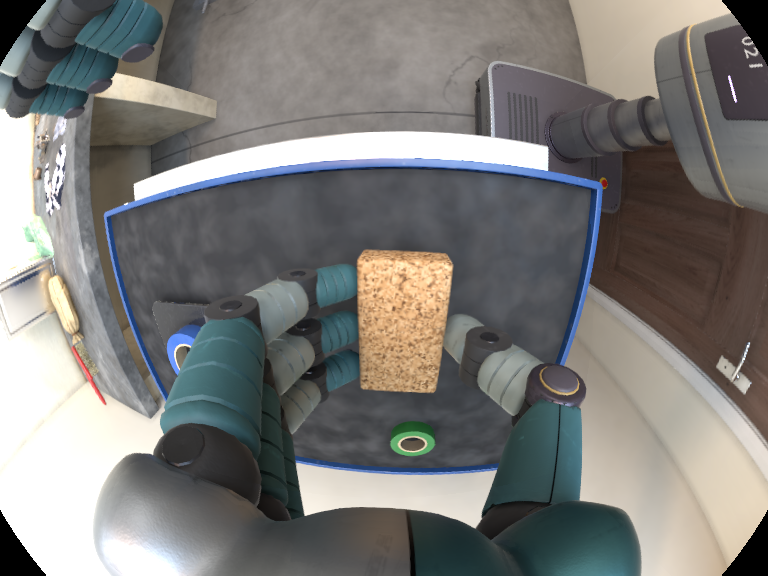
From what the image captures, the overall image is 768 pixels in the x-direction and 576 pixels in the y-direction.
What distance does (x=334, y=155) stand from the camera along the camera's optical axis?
0.252 m

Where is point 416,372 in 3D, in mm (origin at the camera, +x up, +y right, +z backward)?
(-65, 25, -197)

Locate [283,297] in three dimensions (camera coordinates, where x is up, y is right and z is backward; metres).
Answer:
(-0.005, -0.053, -0.135)

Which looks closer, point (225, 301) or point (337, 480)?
point (225, 301)

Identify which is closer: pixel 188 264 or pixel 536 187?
pixel 536 187

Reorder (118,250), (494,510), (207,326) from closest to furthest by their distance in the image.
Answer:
(494,510) → (207,326) → (118,250)

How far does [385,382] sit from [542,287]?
191mm

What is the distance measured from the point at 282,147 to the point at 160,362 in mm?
424

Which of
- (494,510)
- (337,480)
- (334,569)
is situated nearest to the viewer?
(334,569)

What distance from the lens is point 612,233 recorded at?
892 mm

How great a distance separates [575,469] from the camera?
0.065m

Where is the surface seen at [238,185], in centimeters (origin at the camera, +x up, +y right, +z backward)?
(10.7, -15.2, -23.7)

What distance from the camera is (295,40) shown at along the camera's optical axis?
0.863m

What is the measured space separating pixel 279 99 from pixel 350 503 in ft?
5.173

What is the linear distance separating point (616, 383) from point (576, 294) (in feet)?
3.468

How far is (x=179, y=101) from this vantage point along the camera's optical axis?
734mm

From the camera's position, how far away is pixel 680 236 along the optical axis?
1.613 feet

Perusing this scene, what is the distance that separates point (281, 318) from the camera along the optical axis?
0.426 feet

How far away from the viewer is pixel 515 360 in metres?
0.133

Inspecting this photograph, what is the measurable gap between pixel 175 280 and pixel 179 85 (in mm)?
1658

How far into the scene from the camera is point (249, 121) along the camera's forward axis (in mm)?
1033

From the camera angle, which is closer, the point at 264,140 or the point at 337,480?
the point at 337,480

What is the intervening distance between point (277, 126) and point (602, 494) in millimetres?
1865
